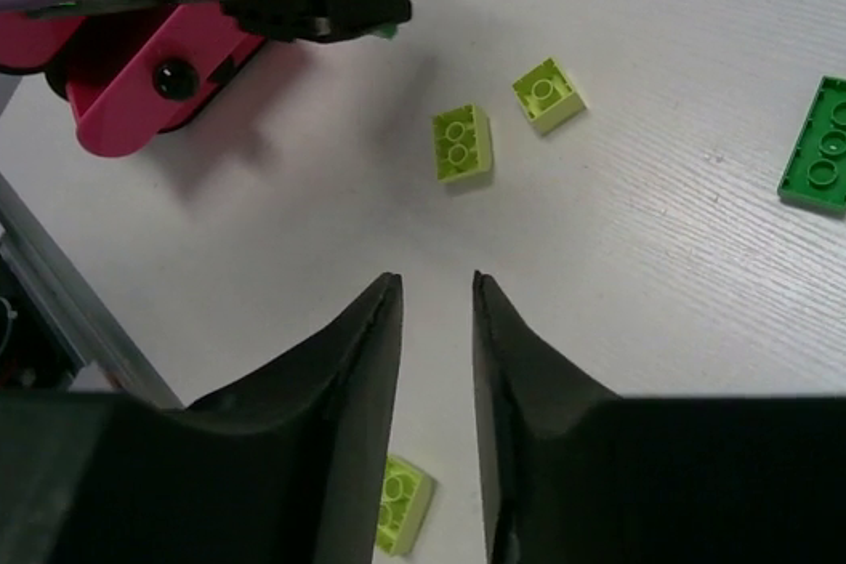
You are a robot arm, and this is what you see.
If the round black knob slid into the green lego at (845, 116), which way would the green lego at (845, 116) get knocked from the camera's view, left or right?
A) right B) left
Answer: A
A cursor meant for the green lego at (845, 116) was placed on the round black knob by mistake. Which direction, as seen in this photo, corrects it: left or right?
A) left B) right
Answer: B
